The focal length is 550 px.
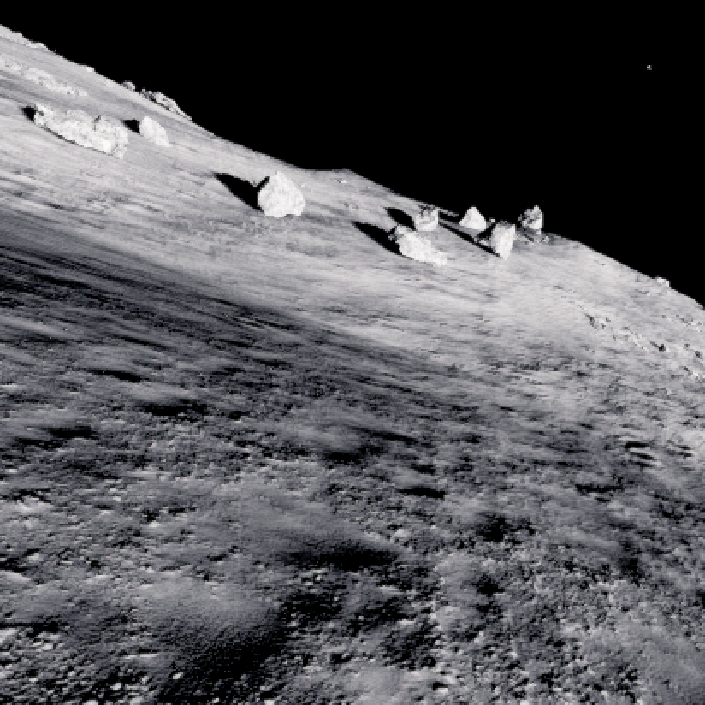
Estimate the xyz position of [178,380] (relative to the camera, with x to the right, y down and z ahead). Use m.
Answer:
(-2.32, 0.45, 7.91)

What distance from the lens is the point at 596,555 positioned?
6.65 m

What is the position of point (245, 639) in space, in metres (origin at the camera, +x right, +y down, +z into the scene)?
(-0.66, 1.80, 3.33)

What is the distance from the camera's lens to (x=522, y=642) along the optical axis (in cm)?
418

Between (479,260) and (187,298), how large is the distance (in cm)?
2778

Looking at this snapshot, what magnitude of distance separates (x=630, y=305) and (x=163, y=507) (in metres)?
51.2

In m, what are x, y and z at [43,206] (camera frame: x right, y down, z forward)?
(-9.96, -4.59, 20.50)

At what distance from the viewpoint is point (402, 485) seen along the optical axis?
684 cm

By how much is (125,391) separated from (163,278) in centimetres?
976

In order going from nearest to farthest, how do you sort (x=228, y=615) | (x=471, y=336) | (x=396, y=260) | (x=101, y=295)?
1. (x=228, y=615)
2. (x=101, y=295)
3. (x=471, y=336)
4. (x=396, y=260)

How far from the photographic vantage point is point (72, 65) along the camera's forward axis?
156 ft

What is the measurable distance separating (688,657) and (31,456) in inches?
249

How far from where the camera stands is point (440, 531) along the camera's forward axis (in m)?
5.81

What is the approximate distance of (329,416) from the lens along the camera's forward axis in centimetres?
867

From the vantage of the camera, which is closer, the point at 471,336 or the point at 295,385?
the point at 295,385

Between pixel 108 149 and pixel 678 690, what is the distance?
3056cm

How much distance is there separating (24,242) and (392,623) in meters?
13.5

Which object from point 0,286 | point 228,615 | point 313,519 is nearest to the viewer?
point 228,615

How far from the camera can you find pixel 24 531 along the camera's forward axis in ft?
12.3

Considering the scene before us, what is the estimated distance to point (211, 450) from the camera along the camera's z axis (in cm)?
597

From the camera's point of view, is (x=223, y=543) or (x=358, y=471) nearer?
(x=223, y=543)

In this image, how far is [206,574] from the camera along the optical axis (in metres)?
3.87

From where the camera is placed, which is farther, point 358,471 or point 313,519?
point 358,471
